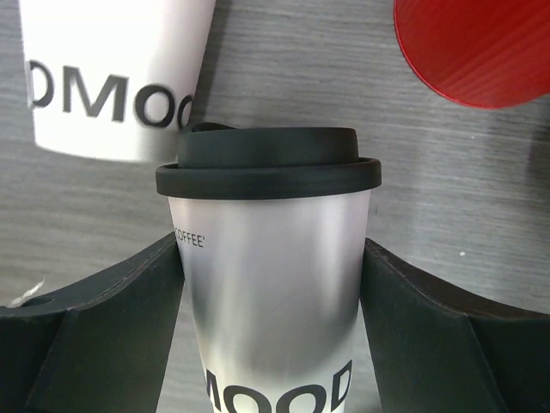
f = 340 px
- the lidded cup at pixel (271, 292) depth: 10.7 cm
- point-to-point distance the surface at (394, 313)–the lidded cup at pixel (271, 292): 3.8 cm
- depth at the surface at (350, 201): 10.9 cm
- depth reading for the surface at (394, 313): 10.1 cm
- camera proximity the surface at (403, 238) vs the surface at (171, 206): The surface at (171, 206)
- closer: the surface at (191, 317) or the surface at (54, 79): The surface at (54, 79)
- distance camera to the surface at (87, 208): 19.5 cm
